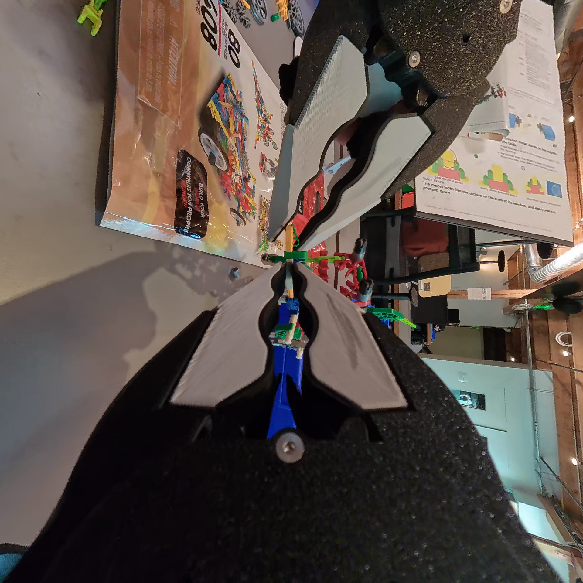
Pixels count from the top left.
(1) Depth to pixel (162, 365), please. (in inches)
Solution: 2.9 in from the camera.
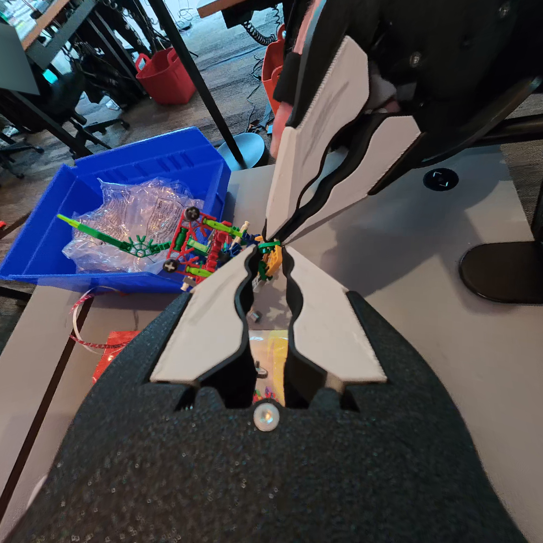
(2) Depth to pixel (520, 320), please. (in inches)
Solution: 7.9 in from the camera.
